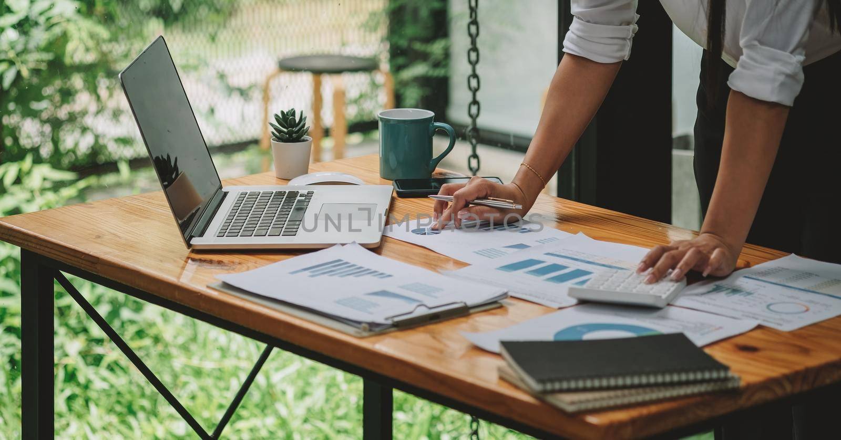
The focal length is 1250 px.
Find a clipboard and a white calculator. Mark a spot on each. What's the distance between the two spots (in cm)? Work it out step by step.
Clipboard: pixel (357, 326), depth ≈ 122.9 cm
White calculator: pixel (627, 289), depth ≈ 128.8 cm
Offset across the image ≈ 27.8 cm
Depth offset = 128.8 - 122.9 = 5.9 cm
Straight-line distance = sqrt(offset across the image^2 + depth offset^2) = sqrt(27.8^2 + 5.9^2) = 28.4 cm
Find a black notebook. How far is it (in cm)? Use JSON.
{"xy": [612, 364], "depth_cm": 109.1}
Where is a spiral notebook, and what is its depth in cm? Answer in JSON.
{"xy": [618, 394], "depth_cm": 106.8}
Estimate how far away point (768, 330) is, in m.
1.227
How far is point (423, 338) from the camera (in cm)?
121.5
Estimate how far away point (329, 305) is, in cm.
126.8
